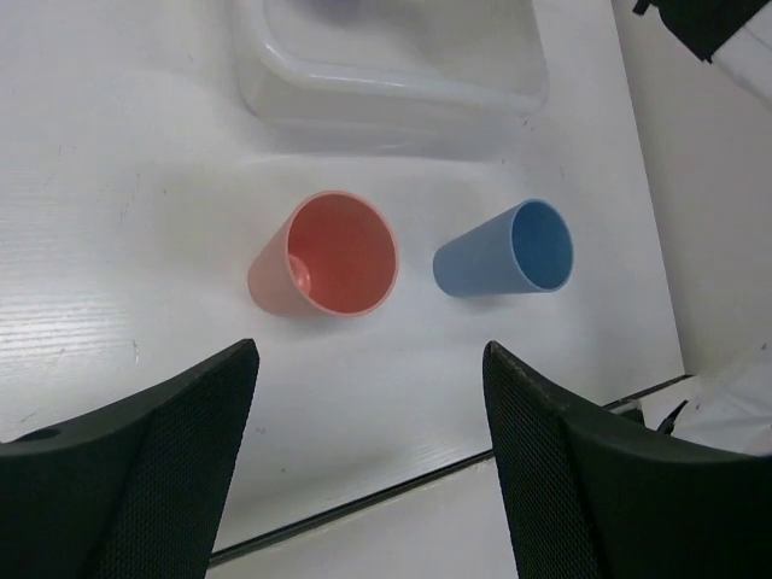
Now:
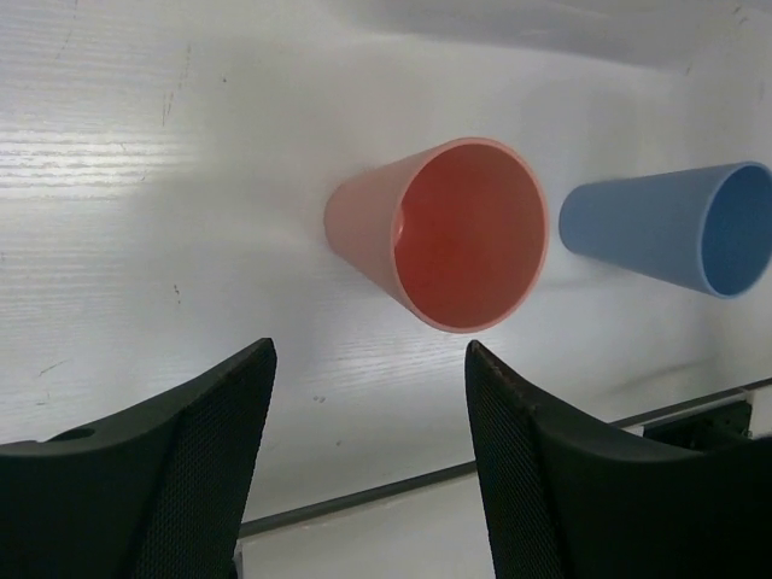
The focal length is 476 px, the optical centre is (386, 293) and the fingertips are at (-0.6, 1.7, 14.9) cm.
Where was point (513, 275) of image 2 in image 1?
[382, 282]
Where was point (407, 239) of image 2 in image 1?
[313, 284]
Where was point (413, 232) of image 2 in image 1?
[316, 279]
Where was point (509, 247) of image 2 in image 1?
[377, 266]
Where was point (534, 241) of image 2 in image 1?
[391, 257]
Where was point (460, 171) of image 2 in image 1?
[331, 220]
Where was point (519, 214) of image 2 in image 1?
[377, 242]
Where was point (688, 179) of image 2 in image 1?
[499, 217]
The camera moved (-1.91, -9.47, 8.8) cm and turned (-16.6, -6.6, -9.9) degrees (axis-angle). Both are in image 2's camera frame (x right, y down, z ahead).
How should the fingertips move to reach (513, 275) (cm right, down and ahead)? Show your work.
Match in image 1: (382, 282)
Lens distortion: small
Without the rotation = (382, 282) rotated by (16.6, 6.6, 9.9) degrees = (453, 143)
Disparity in y = 143 − 275 = -132 px
Pixels from centre = 143 − 293 = -150 px
Depth = (focal length × move down − pixels from centre × move ahead) / disparity = (476 × (-9.47) − (-150) × 8.8) / (-132) = (-4507.72 − (-1320)) / (-132) = -3187.72 / (-132) = 24.1 cm
Right of the camera = (x − centre x) × depth / focal length = (513 − 386) × 24.1 / 476 = 6.4 cm
Down from the camera = (y − centre y) × depth / focal length = (275 − 293) × 24.1 / 476 = -0.9 cm
Offset = (right, down, depth) − fingertips = (6.4, -0.9, 24.1) − (-0.6, 1.7, 14.9) = (7.0, -2.6, 9.2) cm
Is that point where the fingertips would close? no
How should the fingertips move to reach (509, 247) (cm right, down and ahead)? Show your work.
Match in image 1: (377, 266)
Lens distortion: small
Without the rotation = (377, 266) rotated by (16.6, 6.6, 9.9) degrees = (451, 125)
Disparity in y = 125 − 247 = -122 px
Pixels from centre = 125 − 293 = -168 px
Depth = (focal length × move down − pixels from centre × move ahead) / disparity = (476 × (-9.47) − (-168) × 8.8) / (-122) = (-4507.72 − (-1478.4)) / (-122) = -3029.32 / (-122) = 24.8 cm
Right of the camera = (x − centre x) × depth / focal length = (509 − 386) × 24.8 / 476 = 6.4 cm
Down from the camera = (y − centre y) × depth / focal length = (247 − 293) × 24.8 / 476 = -2.4 cm
Offset = (right, down, depth) − fingertips = (6.4, -2.4, 24.8) − (-0.6, 1.7, 14.9) = (7.0, -4.1, 9.9) cm
Is that point where the fingertips would close? no
